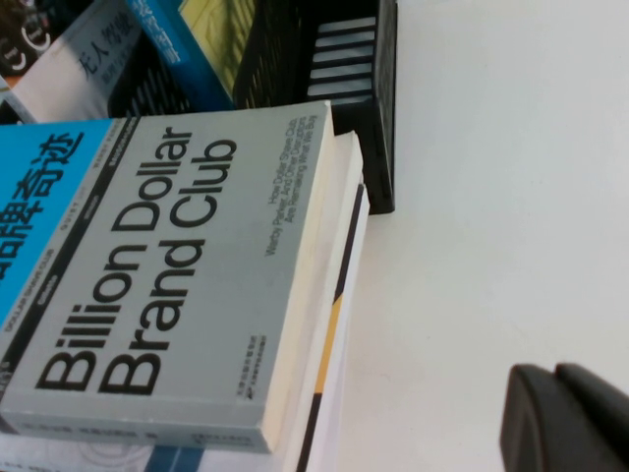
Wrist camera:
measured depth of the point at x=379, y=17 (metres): 0.377
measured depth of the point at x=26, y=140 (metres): 0.346
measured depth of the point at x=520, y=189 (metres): 0.395
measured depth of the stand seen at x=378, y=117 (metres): 0.345
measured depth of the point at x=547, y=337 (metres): 0.325
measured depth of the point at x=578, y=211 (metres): 0.374
